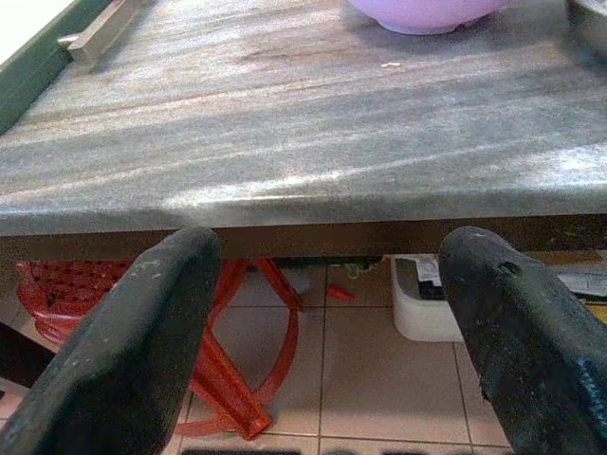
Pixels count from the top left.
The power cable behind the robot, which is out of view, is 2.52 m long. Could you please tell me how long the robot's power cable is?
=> The power cable is 2.52 m long.
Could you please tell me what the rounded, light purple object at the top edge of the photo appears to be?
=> It appears to be the lower part of a light purple bowl or similar rounded container.
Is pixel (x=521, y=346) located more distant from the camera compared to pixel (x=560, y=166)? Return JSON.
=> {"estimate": false}
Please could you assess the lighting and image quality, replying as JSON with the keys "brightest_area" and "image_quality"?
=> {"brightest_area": "upper left corner", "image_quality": "somewhat grainy"}
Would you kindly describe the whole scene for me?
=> A grey, streaked stone-like tabletop fills the upper part of the view, with parts of a few objects resting on it. Below its edge there is a tiled floor with red plastic furniture on the left and a white container on the right. Two dark gripper fingers reach in from the bottom corners.
